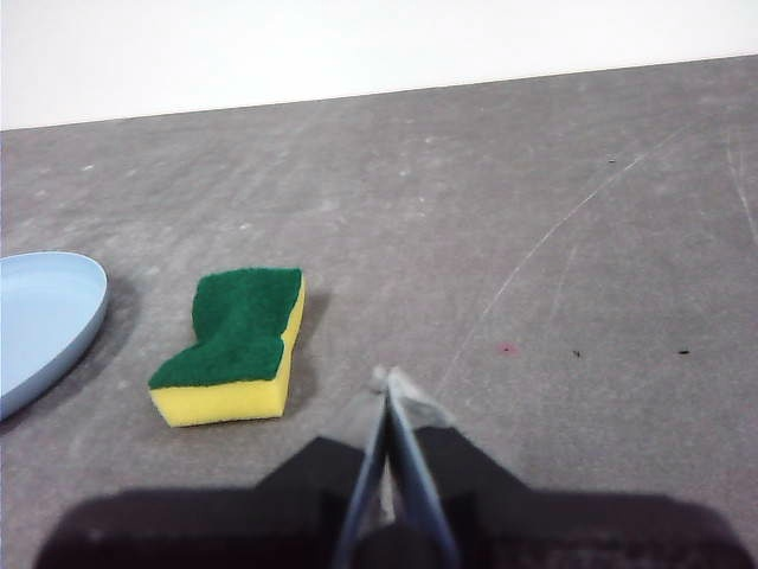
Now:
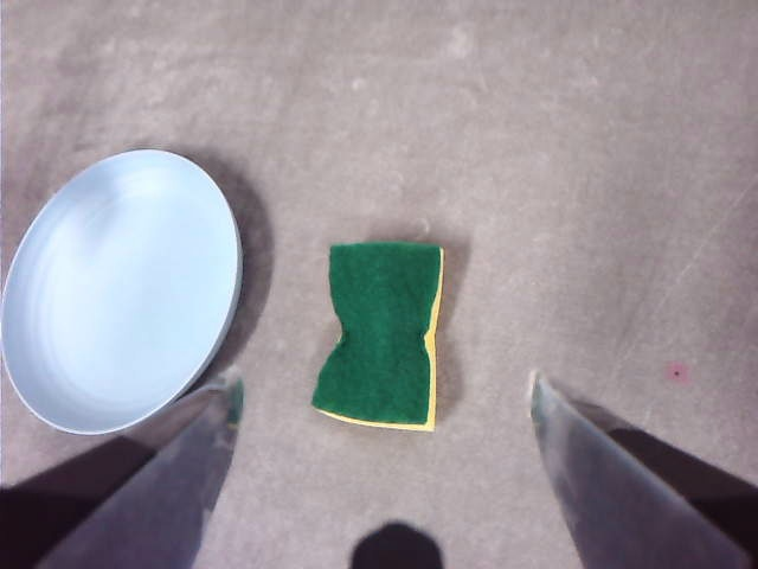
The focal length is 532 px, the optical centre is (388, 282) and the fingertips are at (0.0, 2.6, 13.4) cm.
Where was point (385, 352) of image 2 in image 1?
[240, 329]
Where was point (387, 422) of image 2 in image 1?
[232, 381]
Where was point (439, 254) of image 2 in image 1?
[301, 275]
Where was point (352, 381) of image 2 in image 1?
[200, 356]
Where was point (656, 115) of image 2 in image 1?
[465, 224]
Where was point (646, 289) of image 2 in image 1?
[473, 305]
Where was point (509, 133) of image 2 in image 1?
[362, 239]
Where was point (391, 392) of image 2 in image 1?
[241, 353]
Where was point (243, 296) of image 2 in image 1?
[93, 352]
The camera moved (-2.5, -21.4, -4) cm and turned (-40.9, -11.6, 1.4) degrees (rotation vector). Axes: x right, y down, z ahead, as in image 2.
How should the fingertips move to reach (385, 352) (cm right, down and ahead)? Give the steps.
Match in image 1: (240, 329)
Lens distortion: small
Without the rotation = (240, 329) rotated by (40.9, 11.6, -1.4) degrees = (332, -94)
Disparity in y = -94 - 352 = -446 px
Pixels from centre = -94 - 282 = -376 px
Depth = (focal length * move down - pixels from centre * move ahead) / disparity = (532 * (-21.4) - (-376) * (-4)) / (-446) = (-11384.8 - 1504) / (-446) = -12888.8 / (-446) = 28.9 cm
Right of the camera = (x - centre x) * depth / focal length = (385 - 388) * 28.9 / 532 = -0.2 cm
Down from the camera = (y - centre y) * depth / focal length = (352 - 282) * 28.9 / 532 = 3.8 cm
Offset = (right, down, depth) - fingertips = (-0.2, 3.8, 28.9) - (0.0, 2.6, 13.4) = (-0.2, 1.2, 15.5) cm
Would the fingertips close on that exact spot? no
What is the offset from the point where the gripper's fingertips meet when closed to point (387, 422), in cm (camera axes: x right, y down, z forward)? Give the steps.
Match in image 1: (232, 381)
Lens distortion: small
Without the rotation = (232, 381) rotated by (40.9, 11.6, -1.4) degrees = (333, -24)
Disparity in y = -24 - 422 = -446 px
Pixels from centre = -24 - 282 = -306 px
Depth = (focal length * move down - pixels from centre * move ahead) / disparity = (532 * (-21.4) - (-306) * (-4)) / (-446) = (-11384.8 - 1224) / (-446) = -12608.8 / (-446) = 28.3 cm
Right of the camera = (x - centre x) * depth / focal length = (387 - 388) * 28.3 / 532 = -0.1 cm
Down from the camera = (y - centre y) * depth / focal length = (422 - 282) * 28.3 / 532 = 7.4 cm
Offset = (right, down, depth) - fingertips = (-0.1, 7.4, 28.3) - (0.0, 2.6, 13.4) = (-0.1, 4.8, 14.9) cm
Would the fingertips close on that exact spot? no
